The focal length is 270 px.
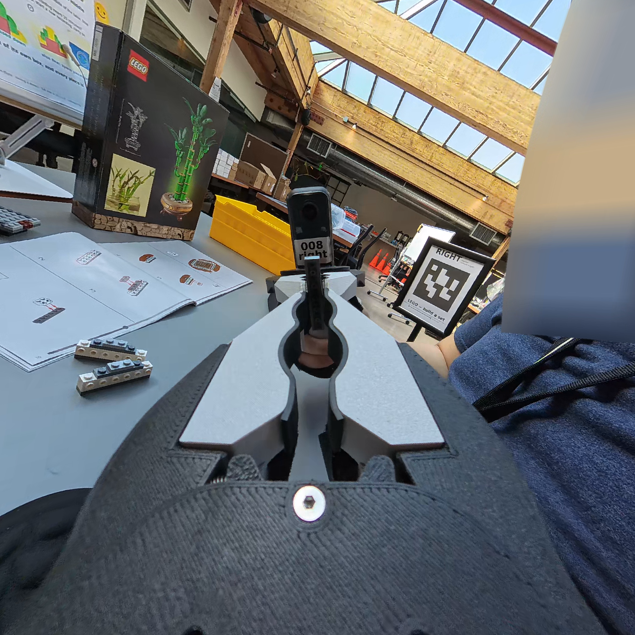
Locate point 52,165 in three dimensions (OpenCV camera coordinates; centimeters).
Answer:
(-201.9, -116.2, 203.6)

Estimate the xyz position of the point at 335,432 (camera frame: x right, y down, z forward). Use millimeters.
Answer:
(5, 32, 76)

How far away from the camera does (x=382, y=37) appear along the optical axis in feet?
11.585

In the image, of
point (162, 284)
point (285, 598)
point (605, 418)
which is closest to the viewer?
point (285, 598)

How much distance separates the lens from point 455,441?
6.5cm

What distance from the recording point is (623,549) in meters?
0.135

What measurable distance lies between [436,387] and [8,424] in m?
0.238

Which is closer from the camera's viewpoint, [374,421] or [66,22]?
[374,421]

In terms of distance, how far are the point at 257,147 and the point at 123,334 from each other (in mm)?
5258

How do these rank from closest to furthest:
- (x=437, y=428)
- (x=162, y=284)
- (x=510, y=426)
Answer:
(x=437, y=428) → (x=510, y=426) → (x=162, y=284)

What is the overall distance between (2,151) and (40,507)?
62.8 cm

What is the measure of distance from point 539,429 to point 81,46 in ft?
2.518

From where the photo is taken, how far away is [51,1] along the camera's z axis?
0.372 meters

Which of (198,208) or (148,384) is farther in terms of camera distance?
(198,208)

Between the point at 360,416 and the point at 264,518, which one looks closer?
the point at 264,518

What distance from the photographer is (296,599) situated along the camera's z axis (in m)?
0.040

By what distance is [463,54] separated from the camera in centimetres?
348.1

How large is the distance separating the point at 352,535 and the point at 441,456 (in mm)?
28

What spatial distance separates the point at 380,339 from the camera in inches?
3.83

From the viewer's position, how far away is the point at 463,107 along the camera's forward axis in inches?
143.32

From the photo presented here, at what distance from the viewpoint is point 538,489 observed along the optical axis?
6.95 inches

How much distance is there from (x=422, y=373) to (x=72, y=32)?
681 mm

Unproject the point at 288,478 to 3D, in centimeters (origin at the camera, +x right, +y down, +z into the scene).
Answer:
(-2.3, 12.8, 21.4)
